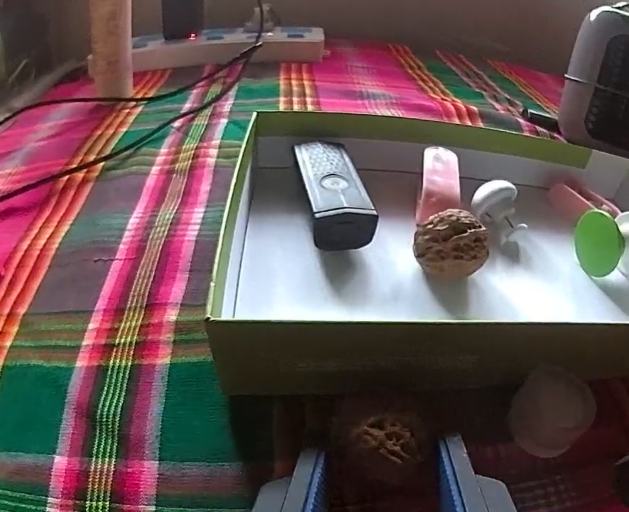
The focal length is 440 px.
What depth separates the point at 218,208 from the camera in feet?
0.700

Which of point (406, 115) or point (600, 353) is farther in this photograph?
point (406, 115)

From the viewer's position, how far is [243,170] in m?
0.186

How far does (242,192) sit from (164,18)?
1.113 feet

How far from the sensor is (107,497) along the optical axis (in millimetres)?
106

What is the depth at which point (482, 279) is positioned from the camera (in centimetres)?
17.9

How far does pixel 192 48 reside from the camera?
40.1 cm

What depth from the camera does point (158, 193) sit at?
0.225 meters

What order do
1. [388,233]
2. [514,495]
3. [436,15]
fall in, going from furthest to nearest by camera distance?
1. [436,15]
2. [388,233]
3. [514,495]

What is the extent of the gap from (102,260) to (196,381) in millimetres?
83

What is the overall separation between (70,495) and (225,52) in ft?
1.333

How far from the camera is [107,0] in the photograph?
282 mm

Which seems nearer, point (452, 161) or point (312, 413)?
point (312, 413)

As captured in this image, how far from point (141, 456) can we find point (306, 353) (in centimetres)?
6.2

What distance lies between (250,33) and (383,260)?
35.7 centimetres

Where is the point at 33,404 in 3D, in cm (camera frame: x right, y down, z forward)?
(-10.3, 4.7, 12.8)

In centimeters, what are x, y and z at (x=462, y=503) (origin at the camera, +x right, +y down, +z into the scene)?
(3.0, 5.2, 7.8)

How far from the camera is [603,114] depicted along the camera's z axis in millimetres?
286

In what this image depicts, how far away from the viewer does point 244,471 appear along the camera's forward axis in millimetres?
116

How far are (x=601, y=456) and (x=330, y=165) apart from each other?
165mm

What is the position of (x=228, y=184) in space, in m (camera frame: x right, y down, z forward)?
(-0.046, -0.038, 0.229)

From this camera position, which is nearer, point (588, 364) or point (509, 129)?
point (588, 364)

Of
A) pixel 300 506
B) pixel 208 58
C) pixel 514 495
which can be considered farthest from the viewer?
pixel 208 58
